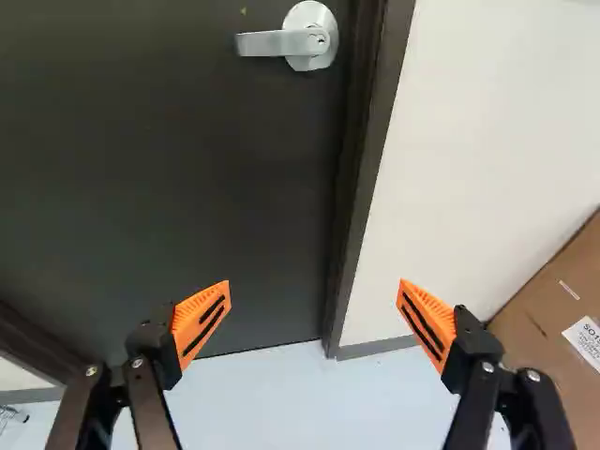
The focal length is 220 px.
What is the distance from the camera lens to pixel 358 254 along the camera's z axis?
529 millimetres

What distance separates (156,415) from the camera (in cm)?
8.3

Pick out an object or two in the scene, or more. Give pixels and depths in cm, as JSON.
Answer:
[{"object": "lever handle", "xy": [305, 40], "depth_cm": 28.0}]

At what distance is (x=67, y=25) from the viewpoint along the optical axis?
11.01 inches

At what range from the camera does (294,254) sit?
2.014ft

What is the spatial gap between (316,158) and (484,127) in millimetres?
298

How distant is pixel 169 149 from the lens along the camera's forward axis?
39.8 cm

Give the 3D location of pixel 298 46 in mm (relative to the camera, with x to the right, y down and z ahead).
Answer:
(-12, -239, 282)

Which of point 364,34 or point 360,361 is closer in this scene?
point 364,34

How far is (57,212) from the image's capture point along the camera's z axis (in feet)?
1.475

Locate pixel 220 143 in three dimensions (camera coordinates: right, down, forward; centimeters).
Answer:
(-15.8, -16.3, 40.4)

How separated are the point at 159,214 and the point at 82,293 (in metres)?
0.373

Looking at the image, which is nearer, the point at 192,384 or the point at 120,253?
the point at 120,253

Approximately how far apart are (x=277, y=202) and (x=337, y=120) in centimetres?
20.6

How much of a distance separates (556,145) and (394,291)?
48.8 centimetres

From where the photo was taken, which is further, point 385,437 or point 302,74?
point 385,437

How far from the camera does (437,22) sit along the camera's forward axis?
0.913 feet

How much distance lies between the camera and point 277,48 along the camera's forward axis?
28.1 centimetres
